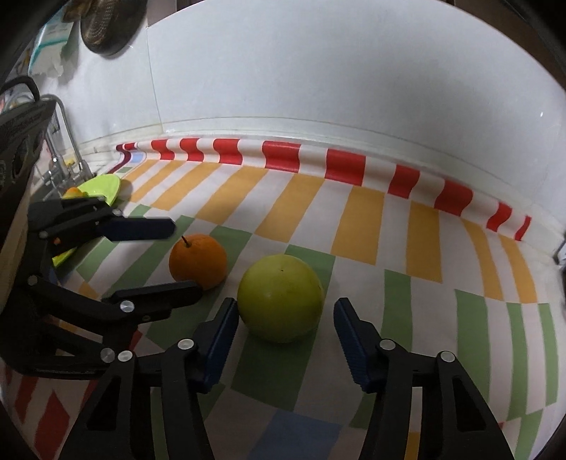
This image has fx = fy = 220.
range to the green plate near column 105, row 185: 0.24 m
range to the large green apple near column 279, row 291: 0.10 m
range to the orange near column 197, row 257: 0.13 m
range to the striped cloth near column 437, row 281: 0.15 m
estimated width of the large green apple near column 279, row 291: 0.04 m
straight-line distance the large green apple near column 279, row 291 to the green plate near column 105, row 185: 0.33 m
